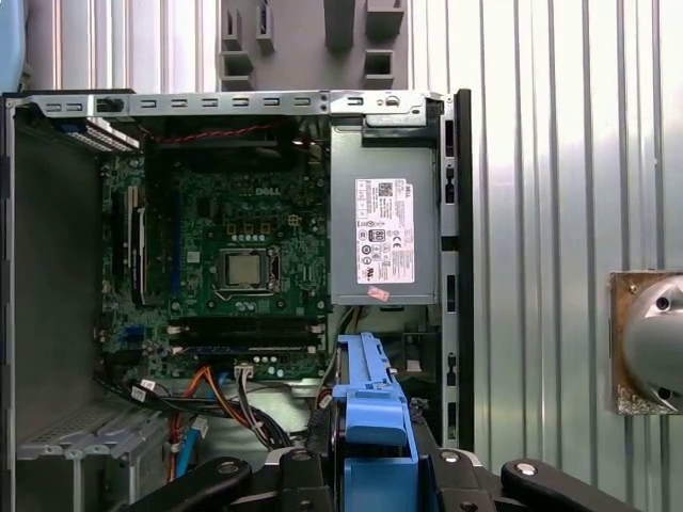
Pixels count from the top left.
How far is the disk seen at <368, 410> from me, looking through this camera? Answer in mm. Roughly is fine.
around 128 mm
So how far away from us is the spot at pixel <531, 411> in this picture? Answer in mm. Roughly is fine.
around 469 mm
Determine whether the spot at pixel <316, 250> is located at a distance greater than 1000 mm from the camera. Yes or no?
no
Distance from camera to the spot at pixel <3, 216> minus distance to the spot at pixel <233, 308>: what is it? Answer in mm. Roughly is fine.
around -150 mm
